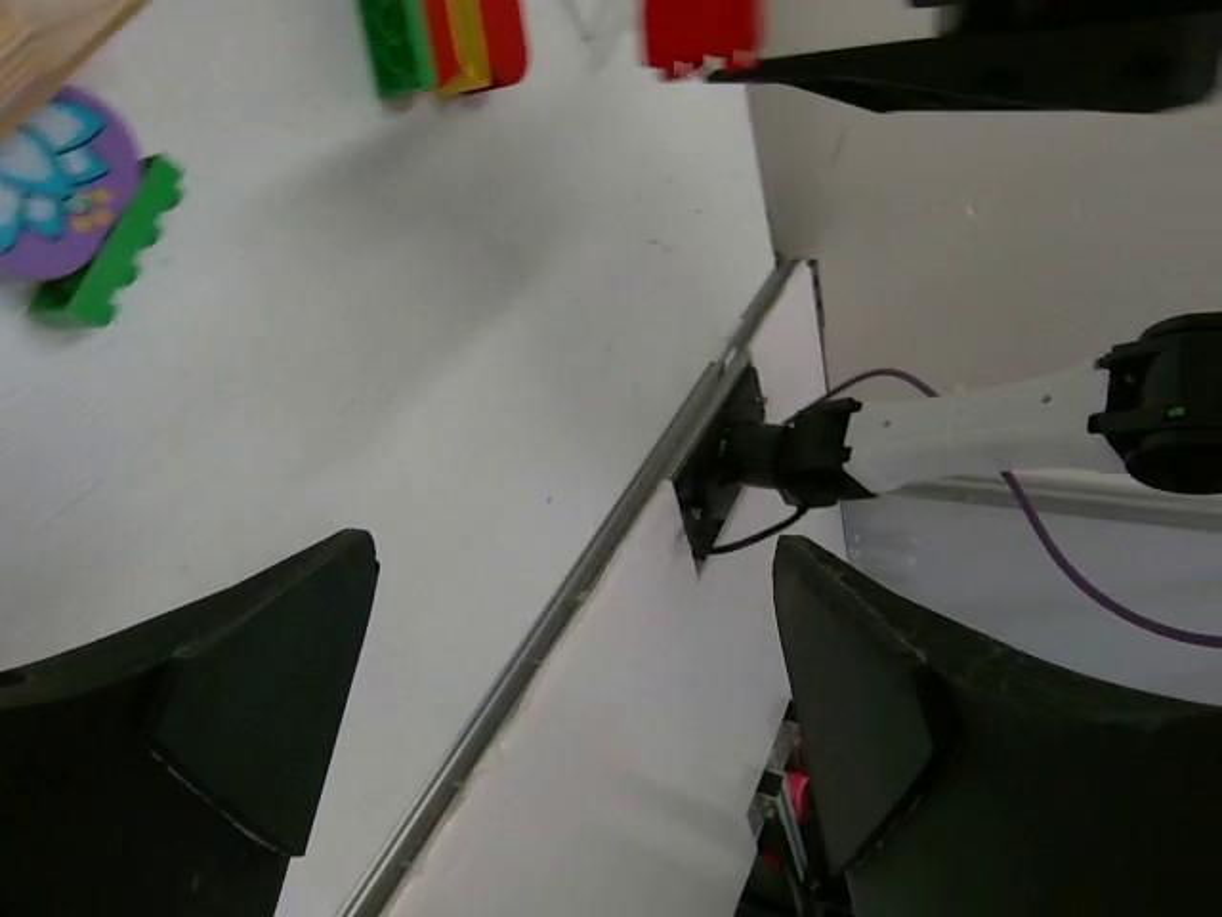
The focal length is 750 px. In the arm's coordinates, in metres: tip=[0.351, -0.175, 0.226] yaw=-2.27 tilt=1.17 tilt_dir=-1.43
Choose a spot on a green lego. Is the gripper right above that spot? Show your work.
Green lego: pixel (392, 62)
Going straight down, the gripper lands at: (76, 470)
Error right in the picture ≈ 0.140 m
Error up in the picture ≈ 0.178 m
Picture right, in the arm's axes = (cos(yaw), sin(yaw)) = (cos(-2.27), sin(-2.27)) = (-0.644, -0.765)
Picture up, in the arm's axes = (-sin(yaw), cos(yaw)) = (0.765, -0.644)
Move = error right · picture right + error up · picture up = 0.140 · (-0.644, -0.765) + 0.178 · (0.765, -0.644) = (0.046, -0.222) m
New position = tip + move = (0.351, -0.175) + (0.046, -0.222) = (0.397, -0.397) m
Length of the move = √(0.046² + (-0.222)²) = 0.227 m
Lined up (within 0.02 m)? 0.227 ≥ 0.02, so no
